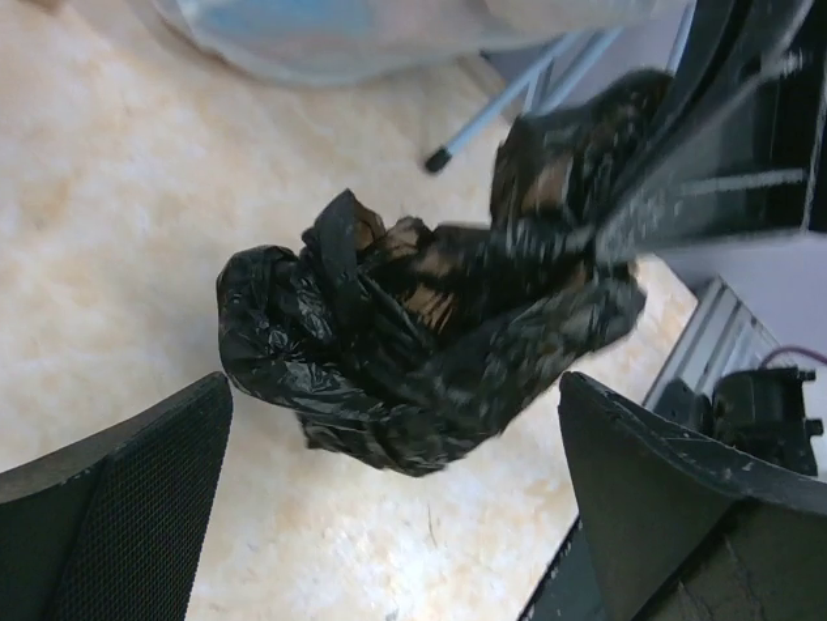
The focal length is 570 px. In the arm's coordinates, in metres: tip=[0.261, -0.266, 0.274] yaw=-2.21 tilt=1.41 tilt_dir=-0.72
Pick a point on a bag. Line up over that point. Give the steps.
Bag: pixel (403, 332)
Where the gripper would land: (216, 529)
Offset right in the image: about 0.024 m
Offset up in the image: about 0.043 m
Image right, in the arm's axes = (cos(yaw), sin(yaw)) = (cos(-2.21), sin(-2.21)) = (-0.597, -0.803)
Image up, in the arm's axes = (-sin(yaw), cos(yaw)) = (0.803, -0.597)
Move = offset right * image right + offset up * image up = 0.024 * (-0.597, -0.803) + 0.043 * (0.803, -0.597) = (0.020, -0.045) m
New position = tip + move = (0.261, -0.266) + (0.020, -0.045) = (0.281, -0.311) m
Length of the move = sqrt(0.020^2 + (-0.045)^2) = 0.049 m
Lined up before moving (within 0.02 m)? 0.049 >= 0.02, so no
